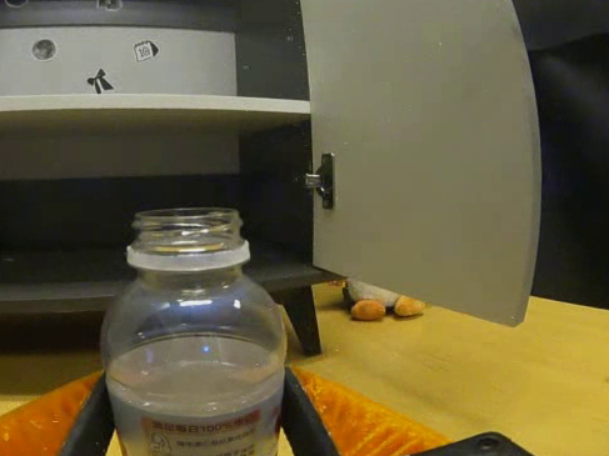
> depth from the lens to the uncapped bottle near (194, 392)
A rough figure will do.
99 mm from the camera.
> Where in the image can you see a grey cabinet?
(100, 69)
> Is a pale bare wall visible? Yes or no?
no
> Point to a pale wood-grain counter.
(502, 381)
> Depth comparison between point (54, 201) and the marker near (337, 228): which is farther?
I can't tell, because I don't see any marker.
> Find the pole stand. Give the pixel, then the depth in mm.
I can't find the pole stand in this picture.
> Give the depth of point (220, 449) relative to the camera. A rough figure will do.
101 mm.
